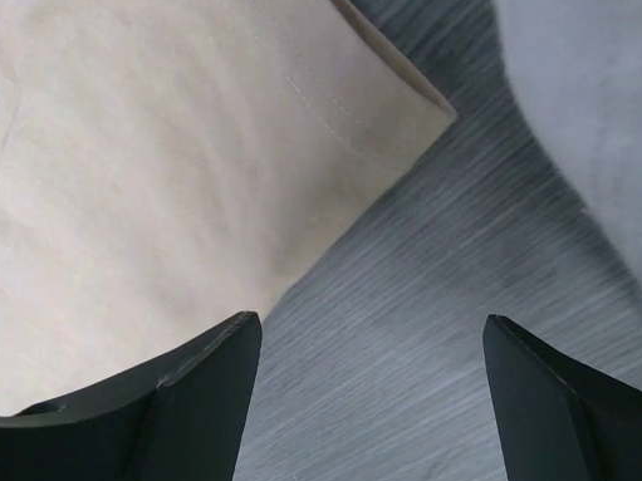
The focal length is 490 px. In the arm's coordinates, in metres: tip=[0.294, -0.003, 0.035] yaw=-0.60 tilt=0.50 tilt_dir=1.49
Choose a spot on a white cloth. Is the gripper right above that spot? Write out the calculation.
White cloth: pixel (187, 128)
Spot straight below the gripper: (387, 291)
Offset right in the image ≈ -0.067 m
Offset up in the image ≈ 0.051 m
Image right, in the arm's axes = (cos(yaw), sin(yaw)) = (cos(-0.60), sin(-0.60)) = (0.825, -0.565)
Image up, in the arm's axes = (-sin(yaw), cos(yaw)) = (0.565, 0.825)
Move = offset right × image right + offset up × image up = -0.067 × (0.825, -0.565) + 0.051 × (0.565, 0.825) = (-0.026, 0.080) m
Goal = tip + move = (0.294, -0.003) + (-0.026, 0.080) = (0.268, 0.077) m
Length of the move = √((-0.026)² + 0.080²) = 0.084 m
Lined up (within 0.02 m)? 0.084 ≥ 0.02, so no
